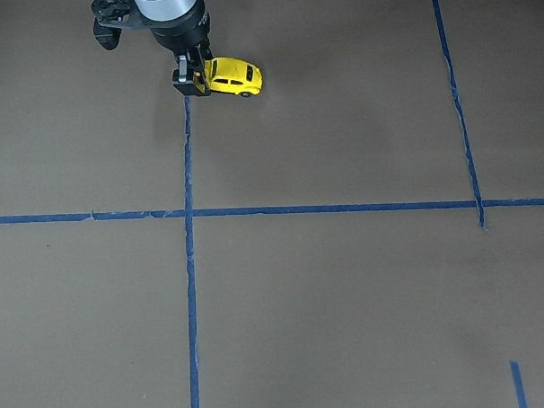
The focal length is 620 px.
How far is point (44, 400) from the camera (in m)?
0.733
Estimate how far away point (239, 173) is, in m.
0.858
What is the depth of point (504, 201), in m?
0.857
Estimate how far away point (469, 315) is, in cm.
79.2
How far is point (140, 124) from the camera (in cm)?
88.2
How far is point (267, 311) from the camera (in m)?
0.787
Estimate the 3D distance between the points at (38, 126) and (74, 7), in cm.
20.5
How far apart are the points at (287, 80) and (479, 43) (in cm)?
31.3
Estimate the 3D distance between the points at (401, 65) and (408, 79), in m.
0.027
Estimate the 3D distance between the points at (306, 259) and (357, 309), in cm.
8.9
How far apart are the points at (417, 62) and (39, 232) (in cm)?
60.6
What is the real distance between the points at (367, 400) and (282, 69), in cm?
46.5
